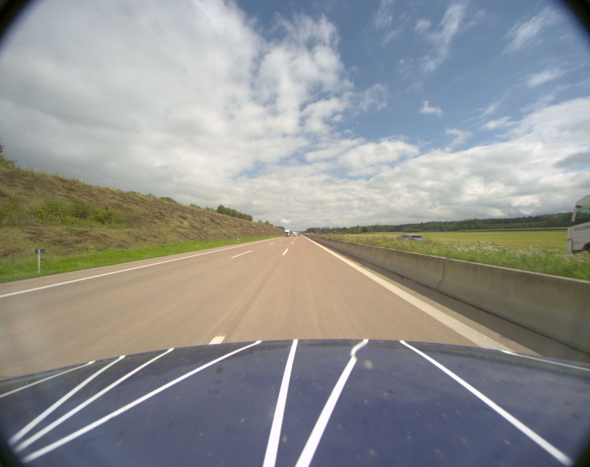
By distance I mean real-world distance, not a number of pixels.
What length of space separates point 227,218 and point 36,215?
59.8 m

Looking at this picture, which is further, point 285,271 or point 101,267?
point 101,267

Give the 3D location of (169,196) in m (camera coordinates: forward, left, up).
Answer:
(54.64, 33.47, 10.32)

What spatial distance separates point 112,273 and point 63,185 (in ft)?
75.7

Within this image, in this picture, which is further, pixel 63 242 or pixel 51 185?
pixel 51 185

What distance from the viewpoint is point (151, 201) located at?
3867 cm

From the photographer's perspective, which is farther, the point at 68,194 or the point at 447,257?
the point at 68,194

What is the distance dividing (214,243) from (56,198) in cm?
1913

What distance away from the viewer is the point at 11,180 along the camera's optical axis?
18378 mm

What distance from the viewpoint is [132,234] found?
22712mm

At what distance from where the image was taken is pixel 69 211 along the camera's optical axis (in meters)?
17.8

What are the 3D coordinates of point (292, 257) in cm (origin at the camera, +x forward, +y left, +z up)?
(1428, 25, -148)

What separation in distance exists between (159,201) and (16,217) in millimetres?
29643

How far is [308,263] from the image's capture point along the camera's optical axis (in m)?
11.3

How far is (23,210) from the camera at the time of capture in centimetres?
1524

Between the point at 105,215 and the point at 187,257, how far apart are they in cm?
1153

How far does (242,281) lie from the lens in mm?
7559

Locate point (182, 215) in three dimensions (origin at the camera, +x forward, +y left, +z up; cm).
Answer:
(4112, 2256, 404)

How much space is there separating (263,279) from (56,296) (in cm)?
627

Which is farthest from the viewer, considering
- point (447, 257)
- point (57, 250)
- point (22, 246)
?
point (57, 250)

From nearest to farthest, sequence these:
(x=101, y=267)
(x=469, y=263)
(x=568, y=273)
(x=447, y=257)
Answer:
(x=568, y=273) < (x=469, y=263) < (x=447, y=257) < (x=101, y=267)

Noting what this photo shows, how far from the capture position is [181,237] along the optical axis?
100 feet

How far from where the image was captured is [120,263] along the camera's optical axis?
1349 cm
